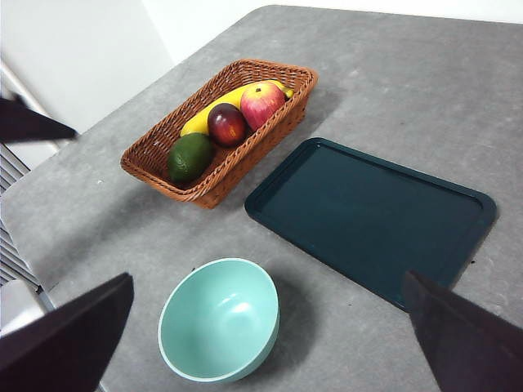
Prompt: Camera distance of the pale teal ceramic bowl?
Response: about 15.6in

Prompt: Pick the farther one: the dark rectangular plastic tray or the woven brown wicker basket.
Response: the woven brown wicker basket

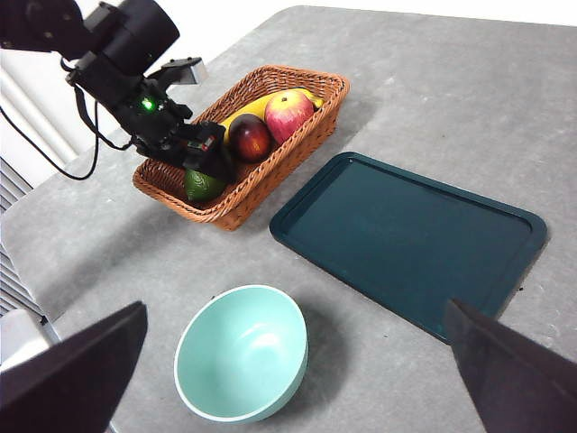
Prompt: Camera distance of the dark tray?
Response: about 17.1in

